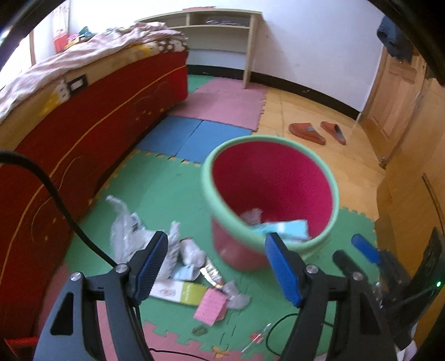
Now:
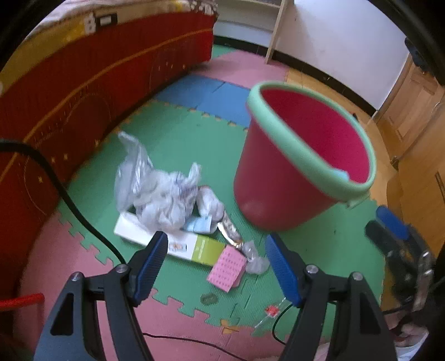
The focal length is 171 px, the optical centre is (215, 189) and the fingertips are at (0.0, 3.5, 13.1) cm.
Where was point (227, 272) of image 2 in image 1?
[210, 310]
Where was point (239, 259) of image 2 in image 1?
[219, 299]
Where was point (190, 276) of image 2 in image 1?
[181, 314]
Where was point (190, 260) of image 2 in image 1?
[179, 302]
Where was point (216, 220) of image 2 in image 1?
[198, 267]
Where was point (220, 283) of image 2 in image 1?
[205, 319]
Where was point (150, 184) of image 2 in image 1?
[138, 245]
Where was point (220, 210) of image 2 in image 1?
[201, 258]
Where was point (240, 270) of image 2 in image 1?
[221, 307]
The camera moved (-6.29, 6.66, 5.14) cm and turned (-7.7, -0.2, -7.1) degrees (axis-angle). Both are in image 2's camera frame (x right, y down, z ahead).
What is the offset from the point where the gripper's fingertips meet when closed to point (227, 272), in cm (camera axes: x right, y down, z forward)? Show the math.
Same point in image 1: (210, 310)
Lens distortion: too large to triangulate
Estimated depth ~ 28.7 cm
Right of the camera ~ 2.2 cm
Down from the camera ~ 15.1 cm
From the fingertips = (right, down, depth) - fingertips = (2.2, 15.1, 28.7) - (0.0, 3.5, 13.1) = (2.2, 11.6, 15.6) cm
If I closed now, would that point be between the fingertips? no
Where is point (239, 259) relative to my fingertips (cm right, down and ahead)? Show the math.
Same point in image 1: (219, 299)
Lens distortion: too large to triangulate
Estimated depth ~ 30.6 cm
Right of the camera ~ 4.5 cm
Down from the camera ~ 13.3 cm
From the fingertips = (right, down, depth) - fingertips = (4.5, 13.3, 30.6) - (0.0, 3.5, 13.1) = (4.5, 9.8, 17.5) cm
If I closed now, would that point be between the fingertips? no
